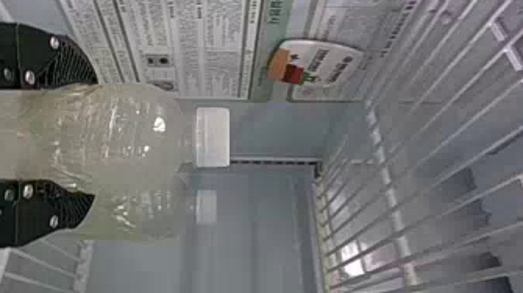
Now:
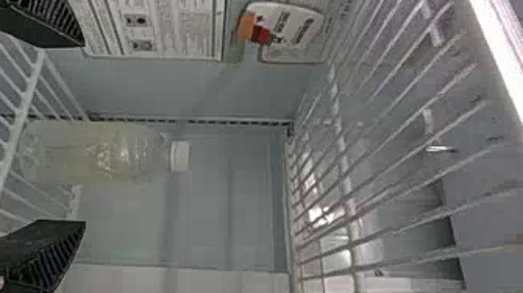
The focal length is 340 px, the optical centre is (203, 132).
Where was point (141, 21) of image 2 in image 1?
[163, 60]
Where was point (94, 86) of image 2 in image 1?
hidden
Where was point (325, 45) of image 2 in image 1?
[362, 84]
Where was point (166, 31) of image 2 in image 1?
[189, 71]
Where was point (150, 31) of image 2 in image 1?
[172, 72]
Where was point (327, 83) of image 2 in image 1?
[366, 124]
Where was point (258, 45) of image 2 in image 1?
[289, 85]
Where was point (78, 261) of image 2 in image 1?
out of view
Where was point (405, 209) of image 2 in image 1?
[450, 257]
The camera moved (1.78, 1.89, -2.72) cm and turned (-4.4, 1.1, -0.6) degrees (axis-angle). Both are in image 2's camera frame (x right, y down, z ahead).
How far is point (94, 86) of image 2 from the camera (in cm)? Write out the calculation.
Same point in image 1: hidden, so can't triangulate
Depth by eye ≈ 40.2 cm
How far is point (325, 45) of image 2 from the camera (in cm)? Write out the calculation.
Same point in image 1: (362, 84)
Lens distortion: small
Corrected for the turn = (362, 84) rotated by (4.4, -1.1, 0.6) degrees = (357, 59)
Shift in x = 357 − 325 = 32 px
Pixels from centre = 357 − 203 = 154 px
Depth = (focal length × move right − pixels from centre × move ahead) ÷ shift = (340 × 1.78 − 154 × (-2.72)) ÷ 32 = (605.2 − (-418.88)) ÷ 32 = 1024.08 ÷ 32 = 32.0 cm
